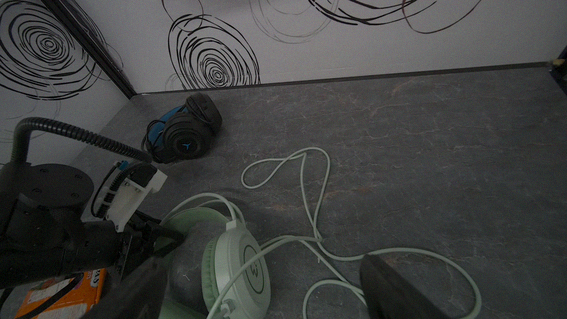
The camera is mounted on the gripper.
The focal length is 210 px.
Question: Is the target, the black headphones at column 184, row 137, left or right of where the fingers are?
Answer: left

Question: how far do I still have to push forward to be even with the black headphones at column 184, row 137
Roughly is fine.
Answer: 33 centimeters

